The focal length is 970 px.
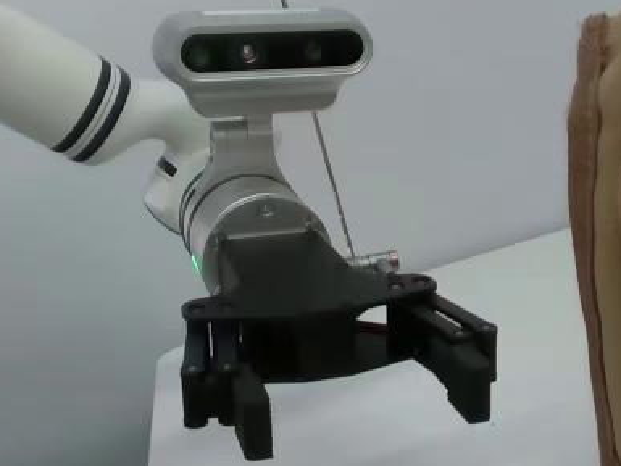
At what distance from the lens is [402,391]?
0.613 m

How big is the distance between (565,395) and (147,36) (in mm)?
467

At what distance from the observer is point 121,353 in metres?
0.853

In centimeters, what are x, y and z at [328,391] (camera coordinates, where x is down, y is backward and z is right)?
(10.5, -64.9, 1.2)

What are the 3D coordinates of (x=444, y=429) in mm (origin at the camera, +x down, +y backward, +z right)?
(110, -545, 75)

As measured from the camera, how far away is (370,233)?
87.1cm

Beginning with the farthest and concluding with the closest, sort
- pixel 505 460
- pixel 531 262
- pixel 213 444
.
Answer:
pixel 531 262 → pixel 213 444 → pixel 505 460

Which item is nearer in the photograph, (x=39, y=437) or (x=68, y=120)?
(x=68, y=120)

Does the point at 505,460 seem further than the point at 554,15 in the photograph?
No

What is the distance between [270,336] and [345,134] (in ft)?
1.739

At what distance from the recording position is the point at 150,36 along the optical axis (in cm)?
82.0

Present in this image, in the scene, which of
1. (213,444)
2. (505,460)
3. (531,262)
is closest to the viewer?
(505,460)

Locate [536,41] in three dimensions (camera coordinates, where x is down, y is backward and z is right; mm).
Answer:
(-171, -859, 201)

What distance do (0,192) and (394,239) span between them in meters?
0.335

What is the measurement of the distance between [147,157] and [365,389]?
1.004 ft

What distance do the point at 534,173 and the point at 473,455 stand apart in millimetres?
428

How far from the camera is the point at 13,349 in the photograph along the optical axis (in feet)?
2.759

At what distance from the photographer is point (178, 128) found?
22.29 inches

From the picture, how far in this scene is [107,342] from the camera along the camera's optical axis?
2.788 ft

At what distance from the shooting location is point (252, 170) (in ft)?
1.565

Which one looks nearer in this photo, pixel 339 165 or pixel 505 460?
pixel 505 460

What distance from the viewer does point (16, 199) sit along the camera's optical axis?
0.820 m

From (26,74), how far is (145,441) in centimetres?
44.8
